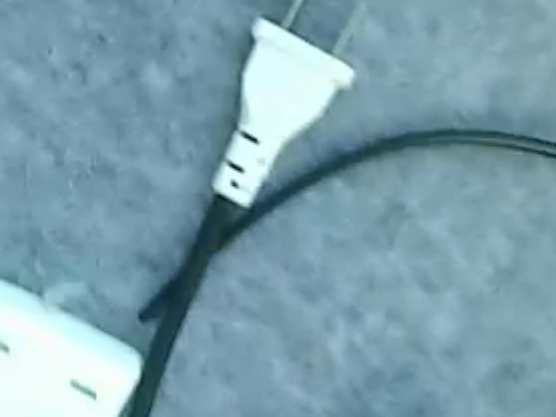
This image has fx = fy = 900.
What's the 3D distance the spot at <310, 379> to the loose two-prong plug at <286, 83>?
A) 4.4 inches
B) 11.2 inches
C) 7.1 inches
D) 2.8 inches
D) 2.8 inches
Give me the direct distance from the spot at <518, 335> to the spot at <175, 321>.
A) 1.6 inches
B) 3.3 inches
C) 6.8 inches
B) 3.3 inches
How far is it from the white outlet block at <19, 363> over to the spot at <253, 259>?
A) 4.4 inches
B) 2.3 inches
B) 2.3 inches
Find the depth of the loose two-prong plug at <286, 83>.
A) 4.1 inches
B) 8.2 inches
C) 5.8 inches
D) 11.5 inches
B) 8.2 inches
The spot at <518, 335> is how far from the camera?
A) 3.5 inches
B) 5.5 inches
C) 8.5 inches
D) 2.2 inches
C) 8.5 inches
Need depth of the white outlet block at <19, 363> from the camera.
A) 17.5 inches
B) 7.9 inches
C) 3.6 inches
B) 7.9 inches
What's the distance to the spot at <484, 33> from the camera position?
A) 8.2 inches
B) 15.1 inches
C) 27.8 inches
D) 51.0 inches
A) 8.2 inches
